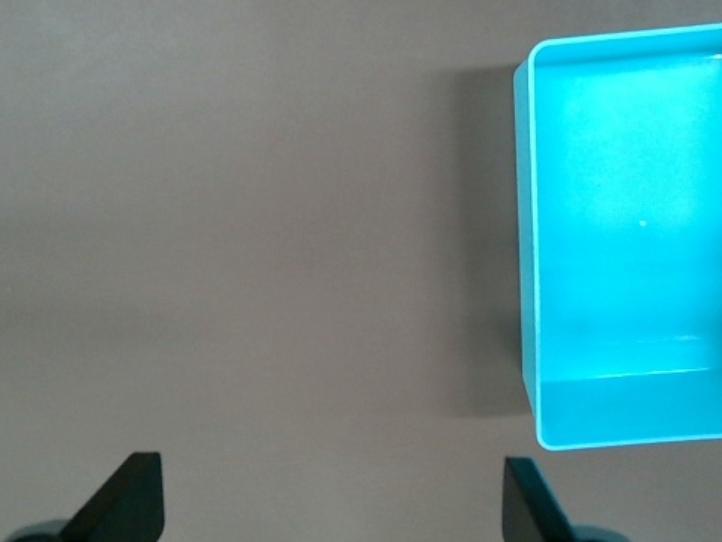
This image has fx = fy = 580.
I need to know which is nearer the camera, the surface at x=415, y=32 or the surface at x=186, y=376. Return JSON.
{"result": "surface at x=415, y=32"}
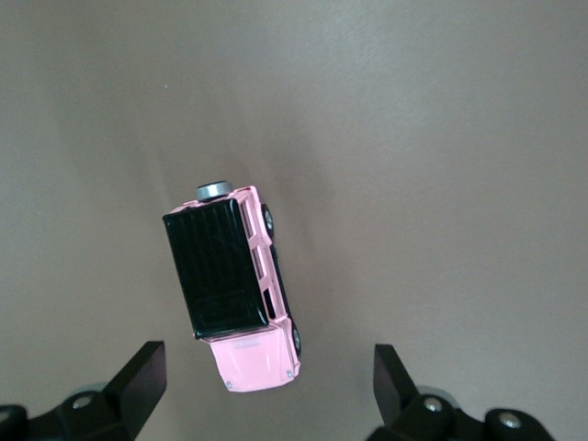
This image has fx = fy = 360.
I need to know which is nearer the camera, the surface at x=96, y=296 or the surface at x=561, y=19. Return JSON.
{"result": "surface at x=561, y=19"}
